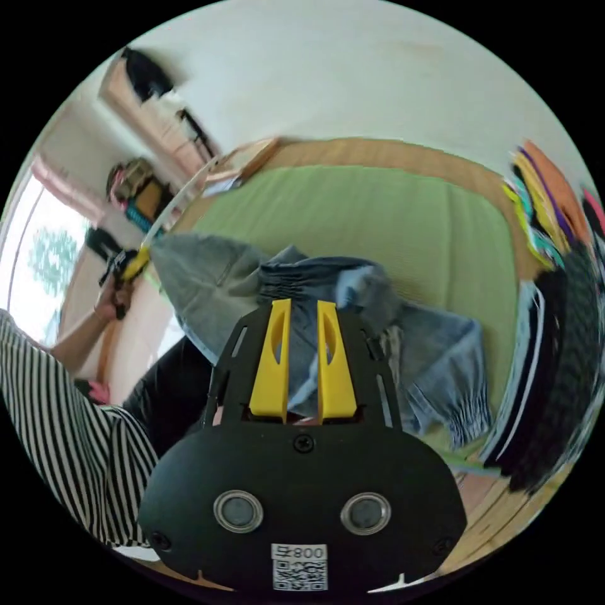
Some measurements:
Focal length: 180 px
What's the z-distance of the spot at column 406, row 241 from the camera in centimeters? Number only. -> 37.8
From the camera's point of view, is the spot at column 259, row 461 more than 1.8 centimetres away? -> yes
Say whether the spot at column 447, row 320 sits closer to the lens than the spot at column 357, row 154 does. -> yes
